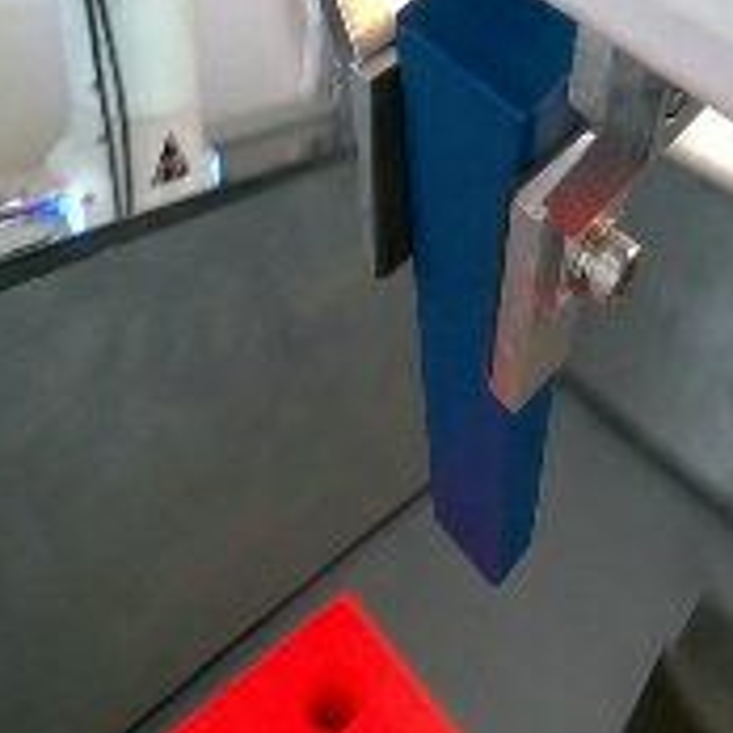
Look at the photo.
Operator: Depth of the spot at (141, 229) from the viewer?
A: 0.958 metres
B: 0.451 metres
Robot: B
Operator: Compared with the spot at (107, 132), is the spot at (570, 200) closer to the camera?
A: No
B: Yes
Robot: B
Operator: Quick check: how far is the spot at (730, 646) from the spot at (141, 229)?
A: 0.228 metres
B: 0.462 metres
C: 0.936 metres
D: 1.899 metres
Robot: B
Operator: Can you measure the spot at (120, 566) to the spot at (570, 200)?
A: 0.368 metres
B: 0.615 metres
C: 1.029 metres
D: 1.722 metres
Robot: A
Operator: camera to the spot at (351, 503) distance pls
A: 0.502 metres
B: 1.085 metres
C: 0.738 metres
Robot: A
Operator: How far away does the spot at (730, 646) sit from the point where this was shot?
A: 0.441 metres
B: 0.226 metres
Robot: A
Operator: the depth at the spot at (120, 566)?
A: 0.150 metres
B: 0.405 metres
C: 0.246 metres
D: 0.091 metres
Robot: B
